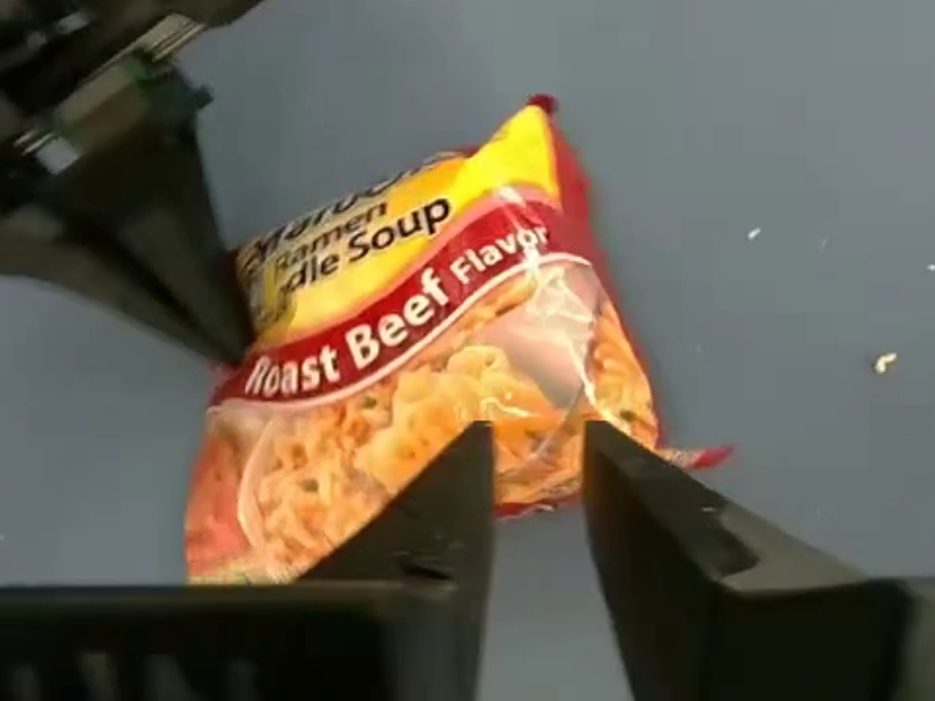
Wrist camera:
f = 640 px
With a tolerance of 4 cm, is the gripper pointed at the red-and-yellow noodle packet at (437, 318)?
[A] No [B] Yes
[B]
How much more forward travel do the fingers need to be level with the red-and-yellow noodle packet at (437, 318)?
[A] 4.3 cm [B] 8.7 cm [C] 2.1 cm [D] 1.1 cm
[A]
